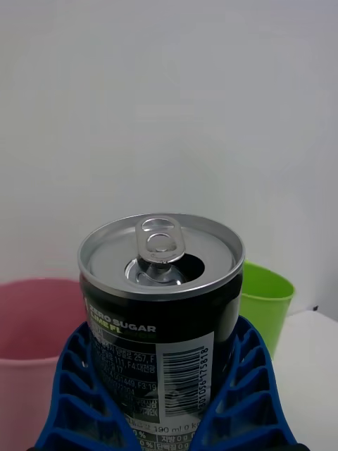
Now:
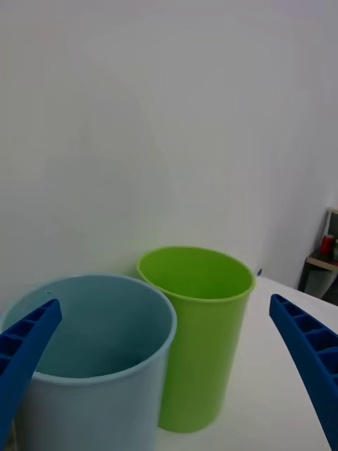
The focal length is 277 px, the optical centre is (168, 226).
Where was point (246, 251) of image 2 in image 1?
[301, 283]
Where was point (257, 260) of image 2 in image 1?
[313, 294]
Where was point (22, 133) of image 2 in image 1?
[142, 167]
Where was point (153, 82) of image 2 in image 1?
[230, 136]
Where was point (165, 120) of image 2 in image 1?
[235, 163]
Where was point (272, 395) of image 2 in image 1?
[308, 408]
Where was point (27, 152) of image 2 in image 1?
[143, 179]
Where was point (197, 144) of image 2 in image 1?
[260, 182]
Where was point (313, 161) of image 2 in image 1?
out of view
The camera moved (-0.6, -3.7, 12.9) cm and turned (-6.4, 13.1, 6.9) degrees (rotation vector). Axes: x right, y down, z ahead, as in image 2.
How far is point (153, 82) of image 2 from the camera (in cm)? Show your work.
Same point in image 1: (230, 136)
Lens distortion: small
Corrected for the turn = (230, 136) rotated by (6.4, -13.1, -6.9) degrees = (154, 99)
Parallax in y = 99 − 82 = 17 px
Pixels from centre = 99 − 226 = -127 px
Depth = (focal length × move down − pixels from centre × move ahead) / parallax = (277 × (-3.7) − (-127) × 12.9) / 17 = (-1024.9 − (-1638.3)) / 17 = 613.4 / 17 = 36.1 cm
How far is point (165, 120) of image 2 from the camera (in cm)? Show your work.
Same point in image 1: (235, 163)
Lens distortion: small
Corrected for the turn = (235, 163) rotated by (6.4, -13.1, -6.9) degrees = (162, 128)
Parallax in y = 128 − 120 = 8 px, too small to triangulate
Estimated depth ≈ 40.3 cm
